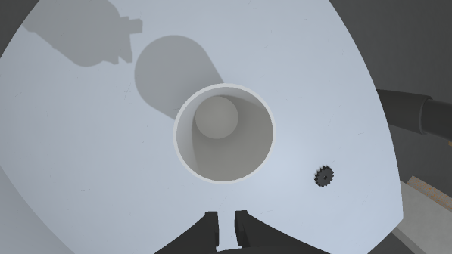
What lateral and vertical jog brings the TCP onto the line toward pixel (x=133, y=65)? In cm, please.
left: 10.6 cm and up: 9.3 cm

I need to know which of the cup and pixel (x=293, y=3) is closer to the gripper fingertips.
the cup

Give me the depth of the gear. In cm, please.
29.5 cm

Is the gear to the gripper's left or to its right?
right

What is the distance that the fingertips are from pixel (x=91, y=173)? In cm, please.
26.7 cm

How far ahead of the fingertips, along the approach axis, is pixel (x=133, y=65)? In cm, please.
18.0 cm

